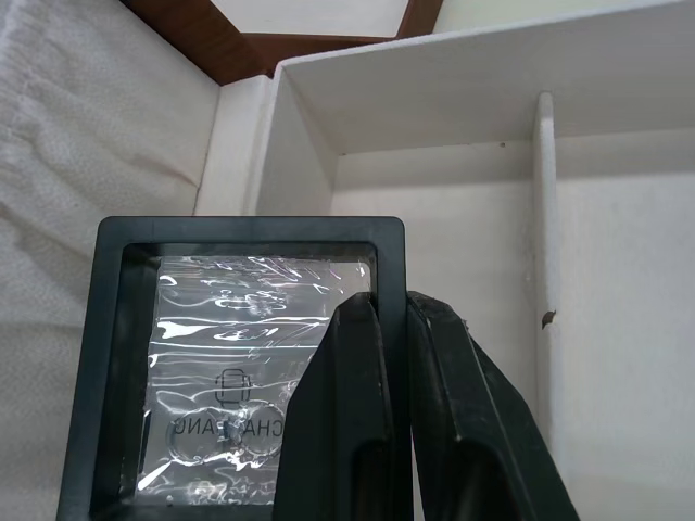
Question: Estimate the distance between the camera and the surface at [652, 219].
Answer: 134 mm or so.

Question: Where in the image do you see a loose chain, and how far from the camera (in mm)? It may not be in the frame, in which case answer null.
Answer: null

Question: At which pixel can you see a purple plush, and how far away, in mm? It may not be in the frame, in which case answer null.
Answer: null

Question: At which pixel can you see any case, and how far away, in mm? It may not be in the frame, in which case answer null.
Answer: [218, 357], 97 mm

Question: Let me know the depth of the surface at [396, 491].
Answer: The camera is 78 mm from the surface at [396, 491].

